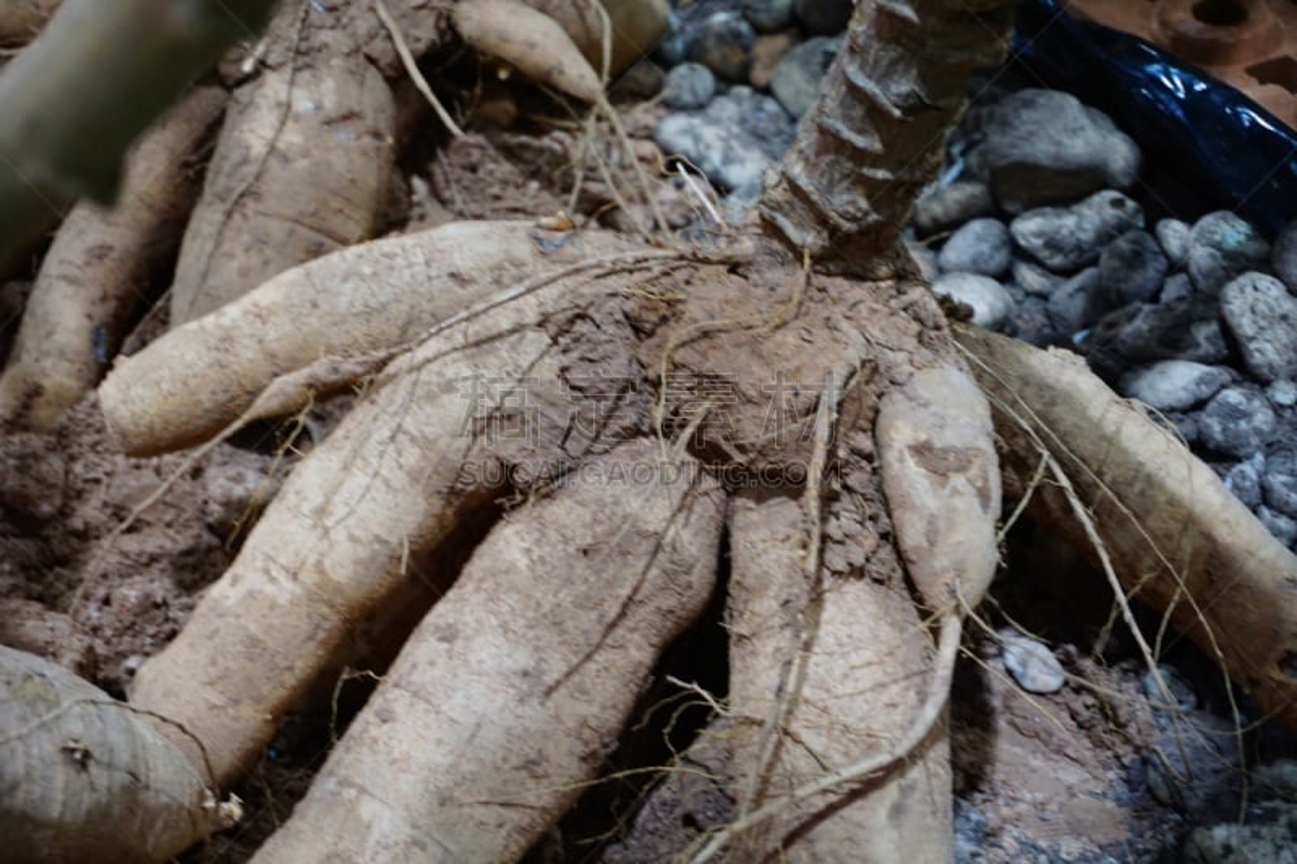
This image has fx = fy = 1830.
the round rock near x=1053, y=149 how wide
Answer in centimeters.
7.5 cm
